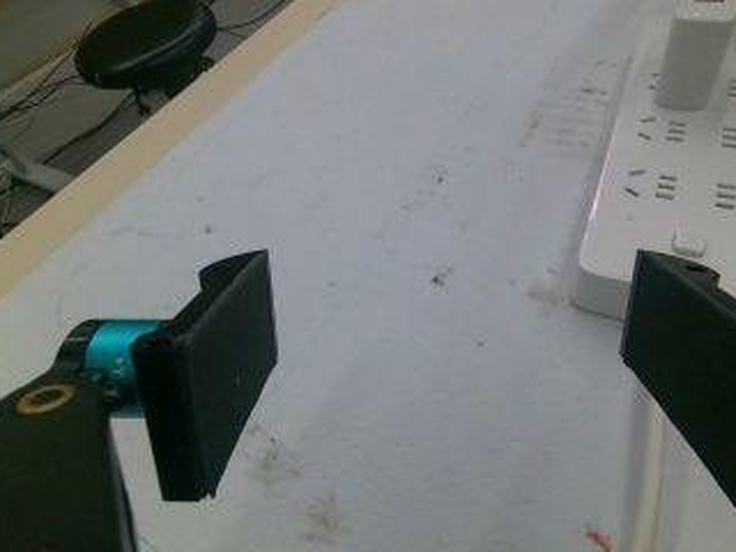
> What distance is the spot at (445, 88) from the camera at? Tell me briefly.
The z-distance from the camera to the spot at (445, 88) is 36.0 cm.
> What distance is the spot at (560, 424) from the camera at? Tell me briefly.
The z-distance from the camera to the spot at (560, 424) is 20.3 cm.
> What distance is the spot at (456, 51) from the camera at? Tell me briefly.
The z-distance from the camera to the spot at (456, 51) is 38.5 cm.
> What distance is the spot at (502, 192) from the camera at? Tell me briefly.
The z-distance from the camera to the spot at (502, 192) is 28.8 cm.
> What distance is the spot at (711, 113) from the camera at? Tell me briefly.
The z-distance from the camera to the spot at (711, 113) is 24.8 cm.
